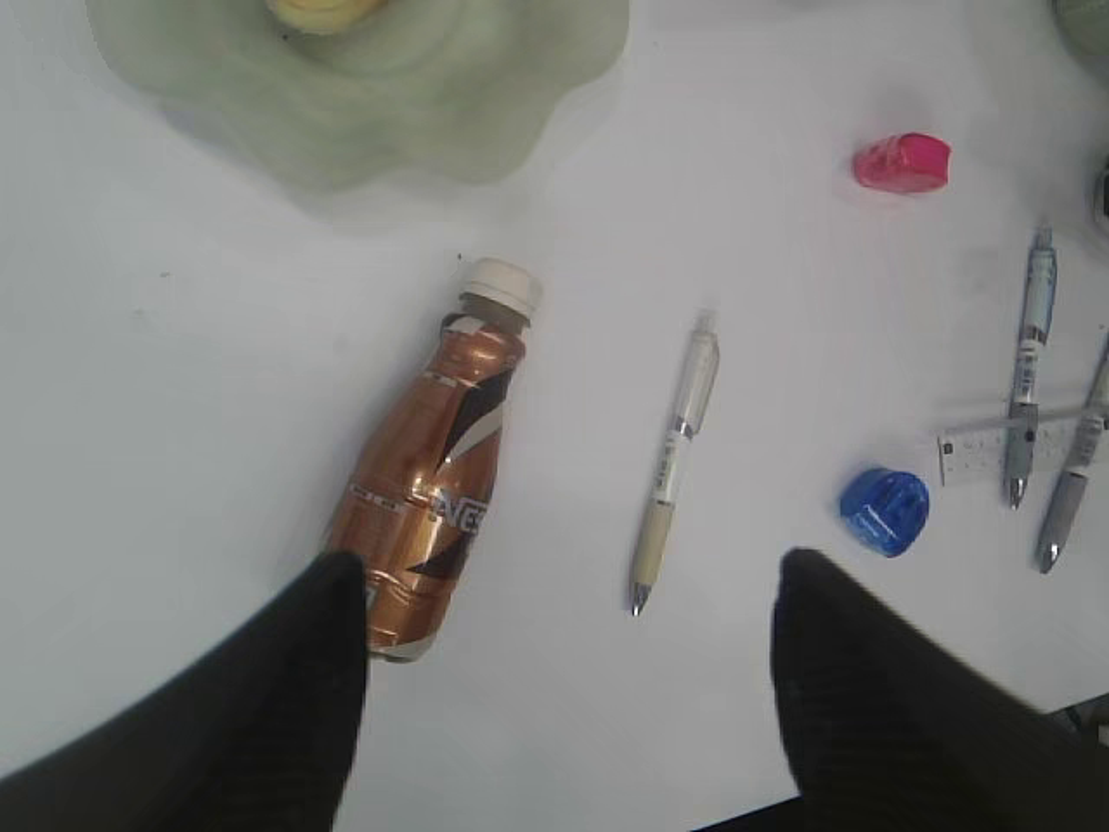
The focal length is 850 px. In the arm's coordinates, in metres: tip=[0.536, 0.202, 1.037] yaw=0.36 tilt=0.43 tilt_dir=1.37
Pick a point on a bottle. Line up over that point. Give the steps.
Bottle: pixel (409, 512)
Going straight down, the gripper lands at: (431, 466)
Offset right in the picture: about -0.009 m
Offset up in the picture: about -0.017 m
Picture right, in the arm's axes = (cos(yaw), sin(yaw)) = (cos(0.36), sin(0.36)) = (0.936, 0.352)
Picture up, in the arm's axes = (-sin(yaw), cos(yaw)) = (-0.352, 0.936)
Move = offset right * picture right + offset up * picture up = -0.009 * (0.936, 0.352) + (-0.017) * (-0.352, 0.936) = (-0.002, -0.019) m
New position = tip + move = (0.536, 0.202) + (-0.002, -0.019) = (0.534, 0.183) m
Distance to move = sqrt((-0.002)^2 + (-0.019)^2) = 0.019 m
Already lined up (within 0.02 m)? 0.019 < 0.02, so yes
